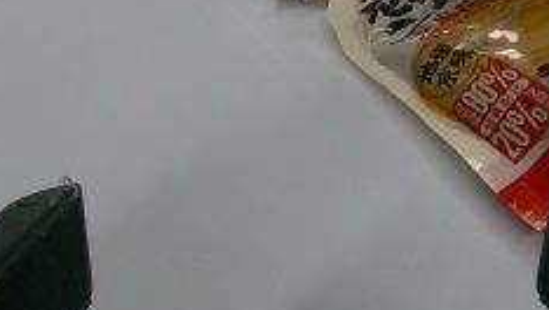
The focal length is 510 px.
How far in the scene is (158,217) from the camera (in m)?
0.179

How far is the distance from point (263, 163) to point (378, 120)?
4.5 cm

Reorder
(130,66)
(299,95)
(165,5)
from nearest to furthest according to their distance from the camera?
(299,95), (130,66), (165,5)

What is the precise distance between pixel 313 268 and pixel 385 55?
9.2 centimetres

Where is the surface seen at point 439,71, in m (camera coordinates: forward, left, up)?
(0.184, -0.058, 0.029)

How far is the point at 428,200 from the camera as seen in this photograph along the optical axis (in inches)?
6.57

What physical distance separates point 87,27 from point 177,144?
0.096 meters

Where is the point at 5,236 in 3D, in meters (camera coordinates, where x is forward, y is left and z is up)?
(0.073, 0.040, -0.012)

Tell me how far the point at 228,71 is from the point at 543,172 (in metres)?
0.125

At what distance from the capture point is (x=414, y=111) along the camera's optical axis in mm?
187

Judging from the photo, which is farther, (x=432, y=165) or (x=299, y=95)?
(x=299, y=95)

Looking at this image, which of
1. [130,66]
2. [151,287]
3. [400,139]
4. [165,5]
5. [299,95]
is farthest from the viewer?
[165,5]

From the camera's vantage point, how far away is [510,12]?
18.2 centimetres

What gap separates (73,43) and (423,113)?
0.547ft

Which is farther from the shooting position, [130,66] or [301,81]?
[130,66]

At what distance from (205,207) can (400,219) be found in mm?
66

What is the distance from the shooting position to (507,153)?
0.163 meters

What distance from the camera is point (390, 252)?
15.8 cm

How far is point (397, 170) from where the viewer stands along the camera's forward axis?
17.6 centimetres

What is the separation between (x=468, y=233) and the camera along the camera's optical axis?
0.158 m

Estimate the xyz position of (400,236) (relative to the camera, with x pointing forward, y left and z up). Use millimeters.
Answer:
(161, -39, -26)

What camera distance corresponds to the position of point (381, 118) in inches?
7.48

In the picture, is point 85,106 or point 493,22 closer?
point 493,22
